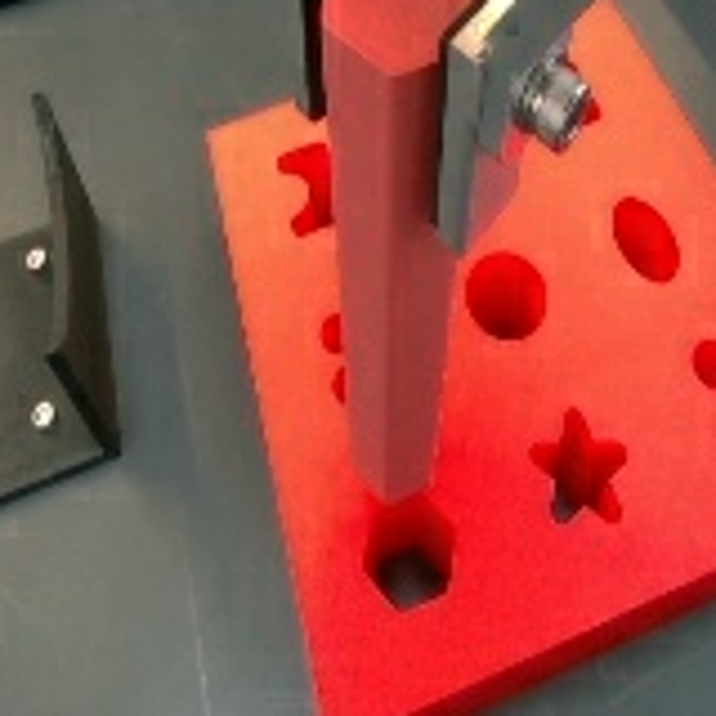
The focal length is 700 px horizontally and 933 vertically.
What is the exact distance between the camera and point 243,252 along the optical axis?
12.58 inches

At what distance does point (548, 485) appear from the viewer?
0.886 feet

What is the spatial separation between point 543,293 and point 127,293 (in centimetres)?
21.8

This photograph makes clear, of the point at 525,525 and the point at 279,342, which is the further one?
the point at 279,342

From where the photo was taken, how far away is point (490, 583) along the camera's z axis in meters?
0.257

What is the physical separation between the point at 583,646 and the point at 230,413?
0.584ft

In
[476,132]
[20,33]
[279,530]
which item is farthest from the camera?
[20,33]

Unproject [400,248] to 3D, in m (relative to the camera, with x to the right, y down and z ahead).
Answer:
(0.009, -0.017, 0.147)

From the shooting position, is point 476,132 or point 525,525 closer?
point 476,132

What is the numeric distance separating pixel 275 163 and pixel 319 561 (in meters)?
0.152

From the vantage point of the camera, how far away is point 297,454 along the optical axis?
0.281 m

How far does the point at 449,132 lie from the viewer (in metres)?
0.121

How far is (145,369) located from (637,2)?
354mm

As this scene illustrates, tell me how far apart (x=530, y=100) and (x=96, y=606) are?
0.892 feet

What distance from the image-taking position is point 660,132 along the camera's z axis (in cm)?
33.6

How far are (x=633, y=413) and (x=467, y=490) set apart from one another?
7.2 centimetres

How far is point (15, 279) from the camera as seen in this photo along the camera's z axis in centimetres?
37.6

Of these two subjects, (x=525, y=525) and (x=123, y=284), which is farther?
(x=123, y=284)

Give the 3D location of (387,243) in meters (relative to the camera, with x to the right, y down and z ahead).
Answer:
(0.006, -0.018, 0.145)

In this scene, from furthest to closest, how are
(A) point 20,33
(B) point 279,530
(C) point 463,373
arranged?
(A) point 20,33 → (B) point 279,530 → (C) point 463,373

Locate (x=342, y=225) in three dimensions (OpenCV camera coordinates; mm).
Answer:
(-3, -22, 155)

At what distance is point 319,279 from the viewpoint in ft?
1.026

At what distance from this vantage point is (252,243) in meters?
0.321
